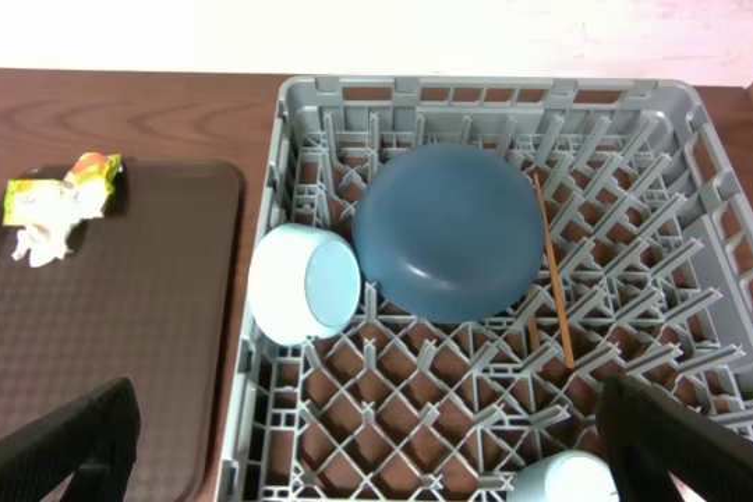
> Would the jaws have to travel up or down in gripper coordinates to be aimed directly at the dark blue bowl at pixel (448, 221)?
down
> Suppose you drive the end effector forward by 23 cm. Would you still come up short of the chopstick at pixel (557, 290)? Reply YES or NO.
YES.
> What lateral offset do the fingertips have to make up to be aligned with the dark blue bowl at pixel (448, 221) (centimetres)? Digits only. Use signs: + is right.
7.4
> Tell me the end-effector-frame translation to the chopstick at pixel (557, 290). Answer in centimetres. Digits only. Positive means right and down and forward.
(20.0, 17.1, 35.2)
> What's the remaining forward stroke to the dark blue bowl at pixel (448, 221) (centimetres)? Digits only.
33.4
